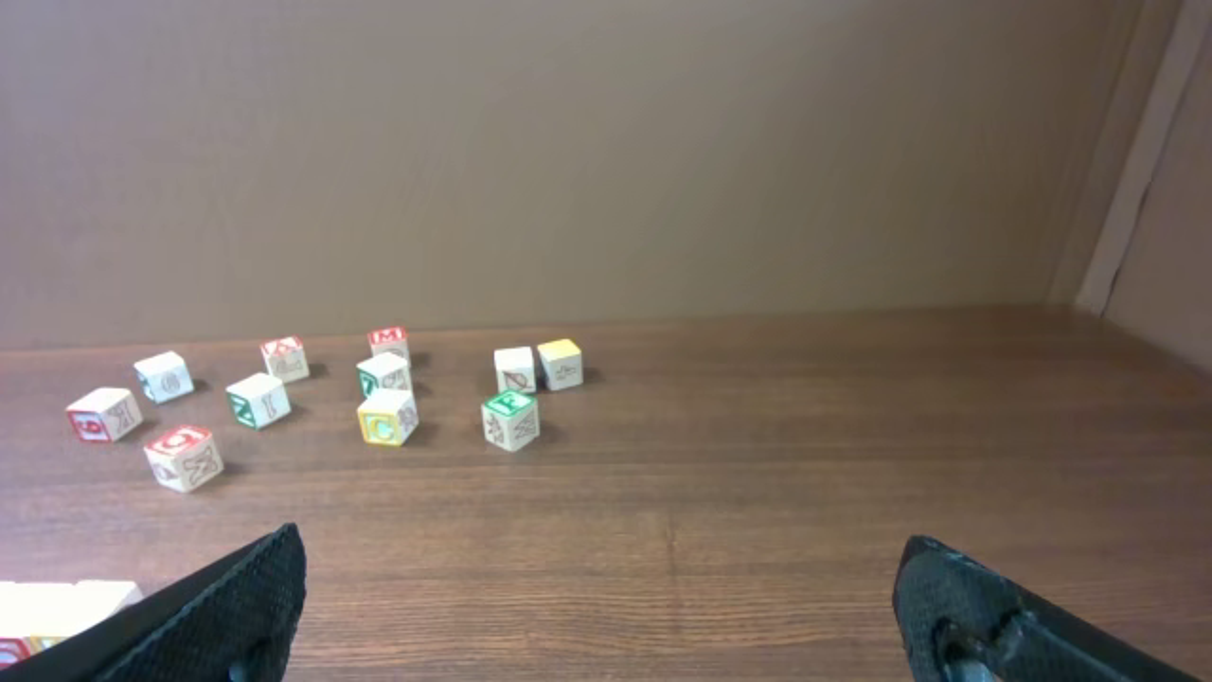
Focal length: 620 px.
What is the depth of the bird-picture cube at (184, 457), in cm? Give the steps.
Actual size ~ 4.0 cm
Endpoints: (170, 433), (200, 483)
Size in the image = sqrt((200 - 170)**2 + (483 - 433)**2) = 58 px
Distance = focal length * actual size / size in the image = 620 * 4.0 / 58 = 42.8 cm
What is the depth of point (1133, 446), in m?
0.42
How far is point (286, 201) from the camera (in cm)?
57.3
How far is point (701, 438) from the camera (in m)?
0.44
